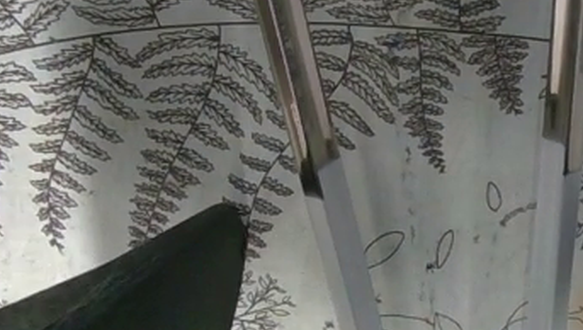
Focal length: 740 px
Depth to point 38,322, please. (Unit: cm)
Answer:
9.4 centimetres or so.
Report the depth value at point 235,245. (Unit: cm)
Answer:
I'd say 14.9 centimetres.
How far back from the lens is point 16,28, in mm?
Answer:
That's 153 millimetres.
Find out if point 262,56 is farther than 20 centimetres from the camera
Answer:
no
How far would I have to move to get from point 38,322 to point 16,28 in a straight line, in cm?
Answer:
I get 7.8 centimetres.
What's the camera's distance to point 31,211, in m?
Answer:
Roughly 0.164 metres from the viewpoint.
